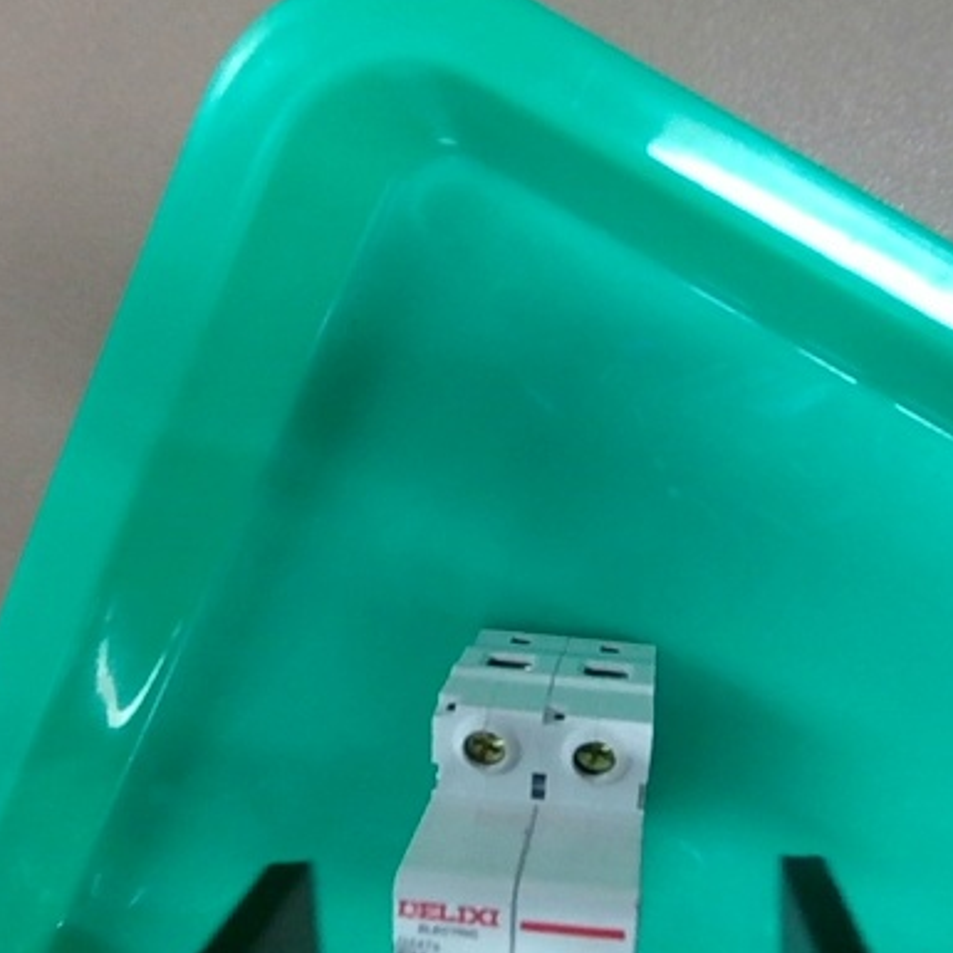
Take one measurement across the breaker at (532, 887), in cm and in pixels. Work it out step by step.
Physical span ≈ 3.6 cm
Edges: (397, 876), (639, 896)
Span in the image = sqrt((639 - 397)^2 + (896 - 876)^2) = 243 px
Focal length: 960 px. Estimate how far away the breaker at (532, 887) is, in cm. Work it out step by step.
Distance = focal length * physical span / span in the image = 960 * 3.6 / 243 = 14.2 cm
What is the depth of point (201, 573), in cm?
19.3
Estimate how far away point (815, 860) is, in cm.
14.8
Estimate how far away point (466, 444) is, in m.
0.186
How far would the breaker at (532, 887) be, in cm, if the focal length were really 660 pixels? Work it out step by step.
Distance = focal length * physical span / span in the image = 660 * 3.6 / 243 = 9.8 cm
